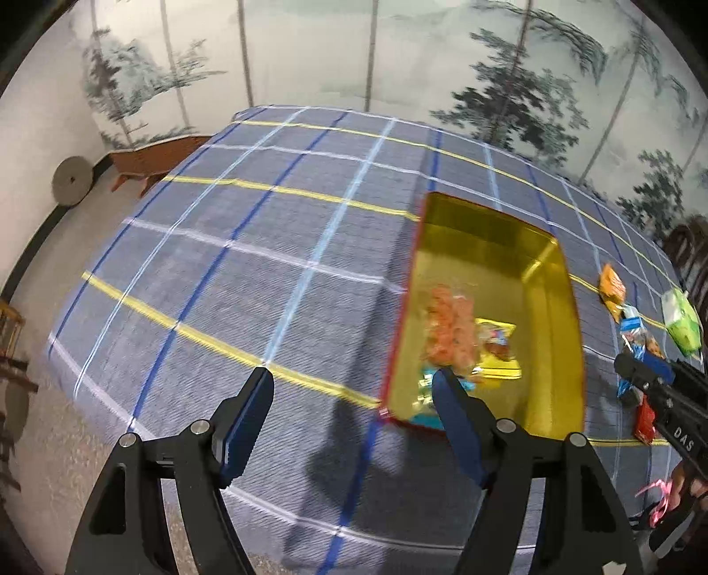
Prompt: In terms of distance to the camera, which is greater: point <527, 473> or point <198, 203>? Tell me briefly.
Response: Probably point <198, 203>.

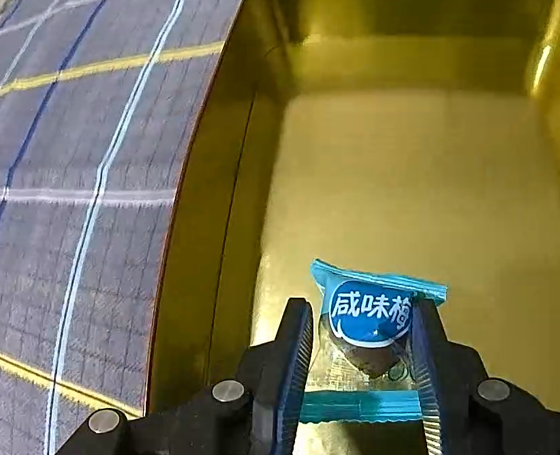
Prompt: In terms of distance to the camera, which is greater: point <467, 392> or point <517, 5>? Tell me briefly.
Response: Probably point <517, 5>.

